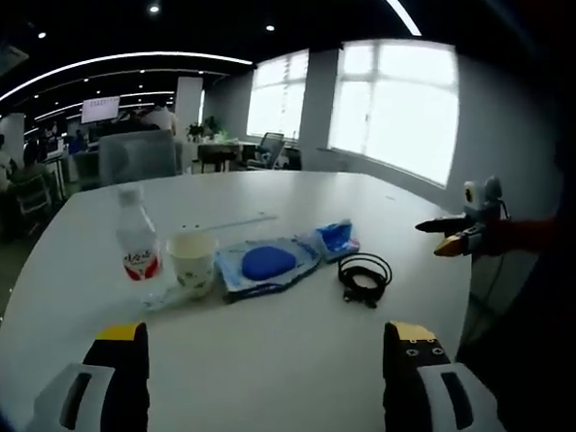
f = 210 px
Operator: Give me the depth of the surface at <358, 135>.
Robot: About 2.550 m.
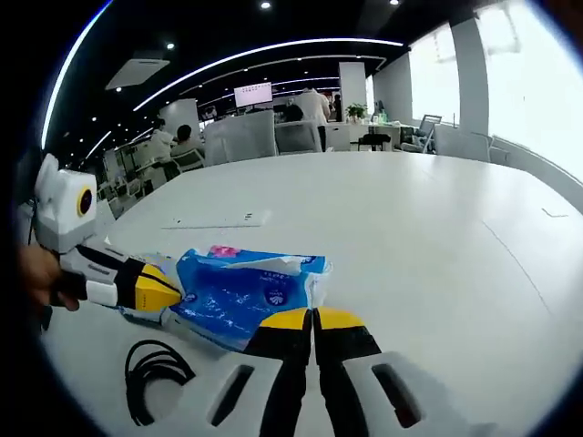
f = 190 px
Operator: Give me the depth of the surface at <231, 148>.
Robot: About 1.030 m.
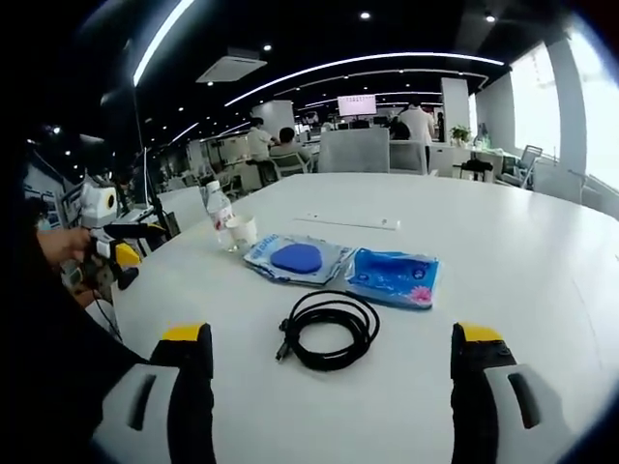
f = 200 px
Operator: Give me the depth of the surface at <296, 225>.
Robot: About 0.584 m.
